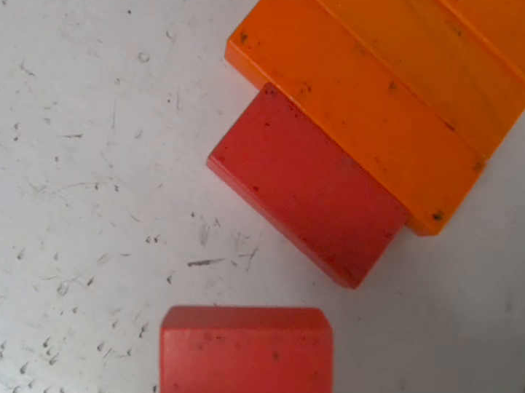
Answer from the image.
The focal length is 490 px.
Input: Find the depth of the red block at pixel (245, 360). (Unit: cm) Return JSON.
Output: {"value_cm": 8.2}
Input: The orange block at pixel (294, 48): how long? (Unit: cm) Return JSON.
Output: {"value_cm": 8.8}
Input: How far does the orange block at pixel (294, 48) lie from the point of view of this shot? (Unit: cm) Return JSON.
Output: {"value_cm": 15.6}
